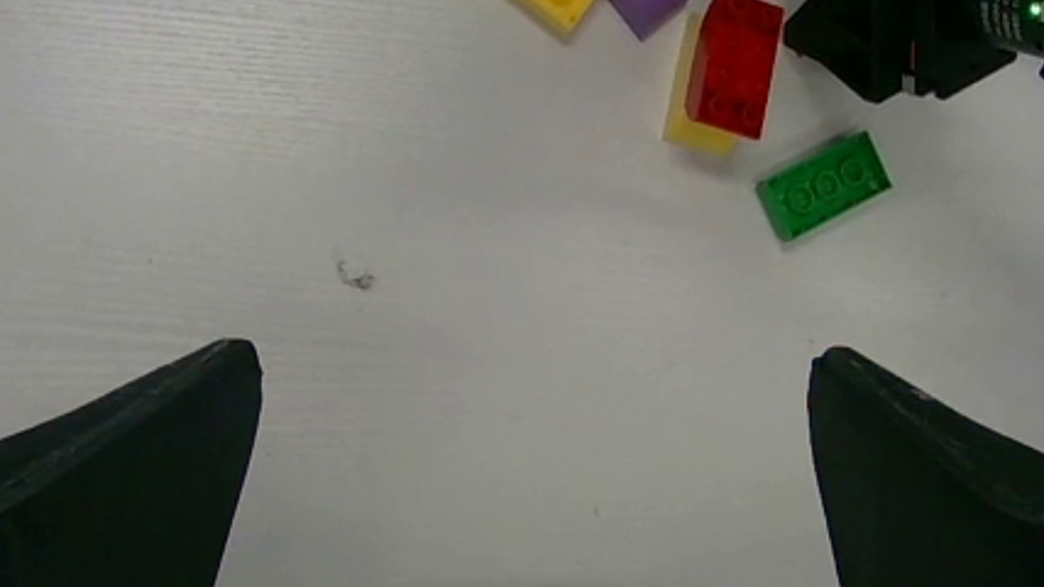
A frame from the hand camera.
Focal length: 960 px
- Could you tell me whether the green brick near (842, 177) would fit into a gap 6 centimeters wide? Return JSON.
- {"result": true}
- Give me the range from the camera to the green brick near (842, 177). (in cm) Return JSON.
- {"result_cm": 45.6}
